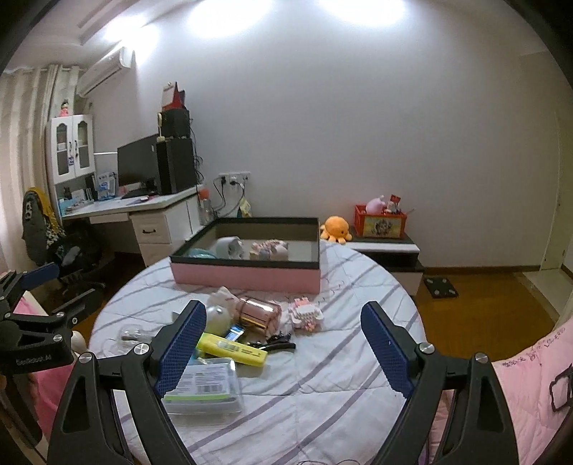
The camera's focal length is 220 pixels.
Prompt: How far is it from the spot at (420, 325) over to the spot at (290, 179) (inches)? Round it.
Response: 52 inches

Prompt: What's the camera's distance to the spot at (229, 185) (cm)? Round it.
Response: 152 centimeters

